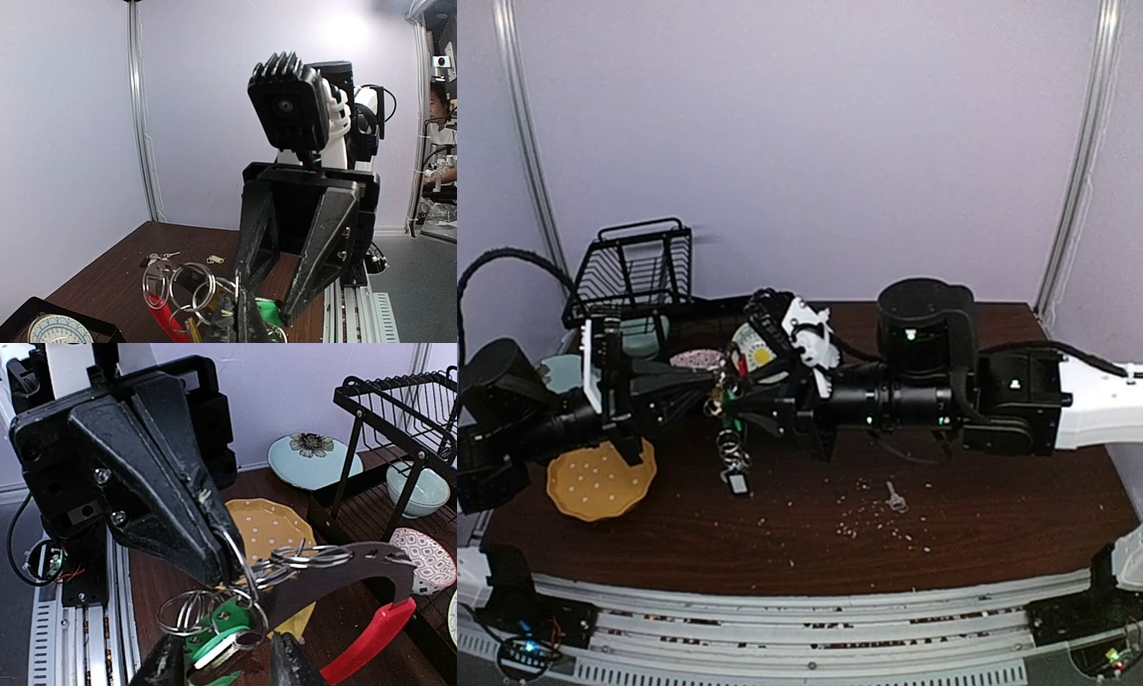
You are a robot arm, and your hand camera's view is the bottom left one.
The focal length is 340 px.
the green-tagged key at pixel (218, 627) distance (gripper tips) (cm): 1.2
